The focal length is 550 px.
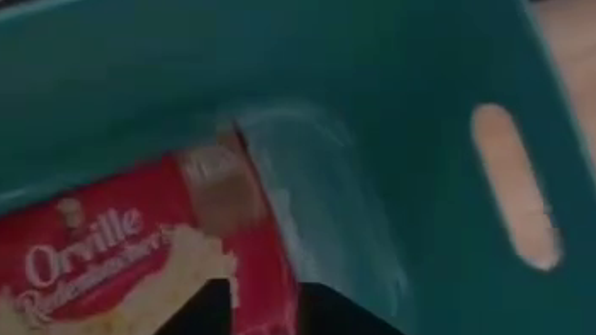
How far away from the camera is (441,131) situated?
237 millimetres

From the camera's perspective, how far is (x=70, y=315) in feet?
0.762

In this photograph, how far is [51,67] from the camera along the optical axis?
0.167 meters

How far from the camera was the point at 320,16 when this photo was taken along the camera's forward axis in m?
0.210

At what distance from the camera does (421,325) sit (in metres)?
0.276

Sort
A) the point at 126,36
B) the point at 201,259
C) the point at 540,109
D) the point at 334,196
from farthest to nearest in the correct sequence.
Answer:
the point at 334,196 > the point at 201,259 > the point at 540,109 > the point at 126,36

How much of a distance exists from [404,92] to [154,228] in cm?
12.6

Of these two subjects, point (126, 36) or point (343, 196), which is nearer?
point (126, 36)

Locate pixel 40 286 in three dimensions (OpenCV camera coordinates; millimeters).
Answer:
(-116, 53, 232)

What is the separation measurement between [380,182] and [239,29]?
11.8 centimetres

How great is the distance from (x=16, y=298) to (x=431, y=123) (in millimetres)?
196

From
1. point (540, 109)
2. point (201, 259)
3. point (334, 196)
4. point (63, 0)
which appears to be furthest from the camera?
point (334, 196)

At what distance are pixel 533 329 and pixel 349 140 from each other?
121 millimetres

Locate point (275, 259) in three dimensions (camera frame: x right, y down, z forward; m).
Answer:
(-0.011, 0.044, 0.261)

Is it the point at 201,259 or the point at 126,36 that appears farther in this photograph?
the point at 201,259

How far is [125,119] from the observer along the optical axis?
0.240 meters

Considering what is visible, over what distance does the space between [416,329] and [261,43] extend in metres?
0.160

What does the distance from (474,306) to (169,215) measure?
141 mm

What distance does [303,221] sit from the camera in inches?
10.89

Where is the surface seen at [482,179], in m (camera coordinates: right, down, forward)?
(0.070, 0.005, 0.225)

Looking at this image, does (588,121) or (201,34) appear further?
(588,121)

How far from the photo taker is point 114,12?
6.14 inches

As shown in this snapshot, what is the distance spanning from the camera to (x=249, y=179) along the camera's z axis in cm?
26.7
